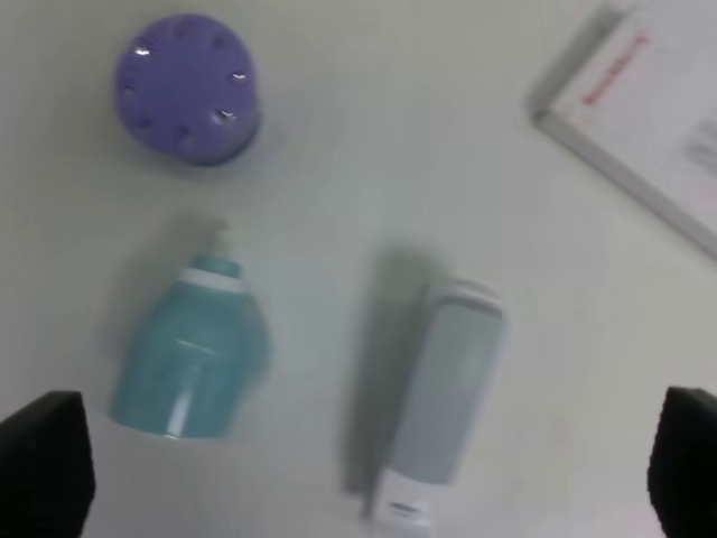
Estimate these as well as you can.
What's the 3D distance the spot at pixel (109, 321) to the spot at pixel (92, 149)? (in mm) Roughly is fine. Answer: ~105 mm
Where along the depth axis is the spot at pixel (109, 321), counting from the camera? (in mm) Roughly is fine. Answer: ~408 mm
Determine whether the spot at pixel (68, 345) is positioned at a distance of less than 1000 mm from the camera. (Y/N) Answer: Y
